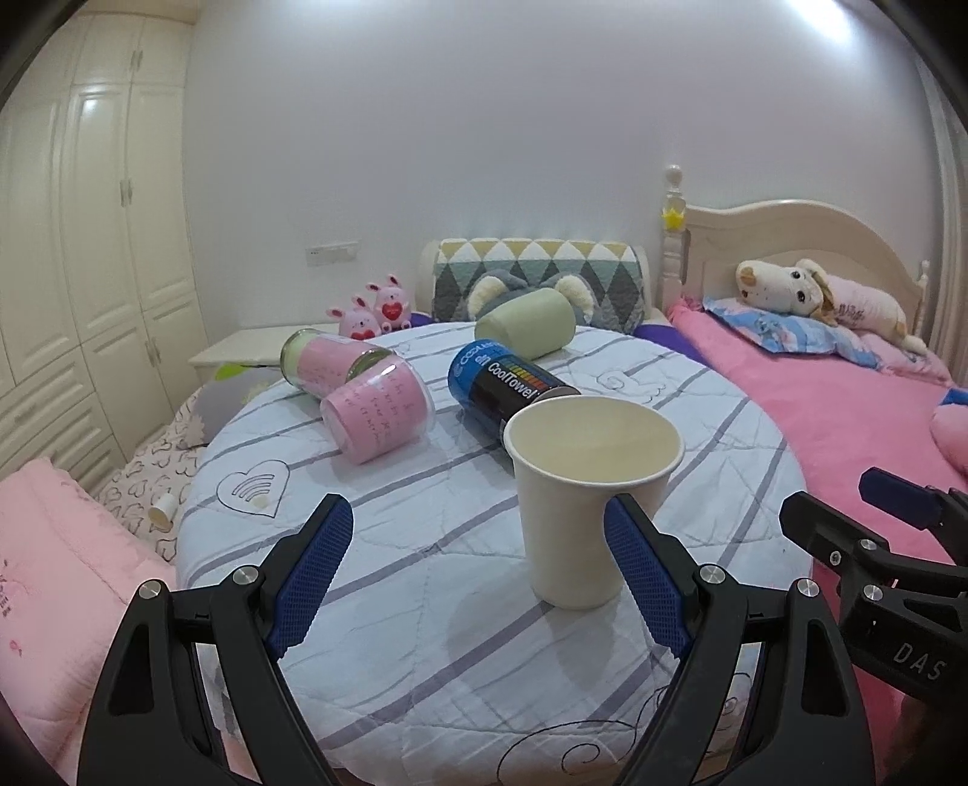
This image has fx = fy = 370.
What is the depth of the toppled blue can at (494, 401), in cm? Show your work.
Actual size: about 6.1 cm
Endpoints: (477, 423), (528, 361)
Size in pixels = sqrt((528 - 477)^2 + (423 - 361)^2) = 80 px
Distance = focal length * actual size / size in pixels = 370 * 6.1 / 80 = 28.2 cm
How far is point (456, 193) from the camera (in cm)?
117.0
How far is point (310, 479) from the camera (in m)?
0.249
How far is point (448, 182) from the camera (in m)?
1.155
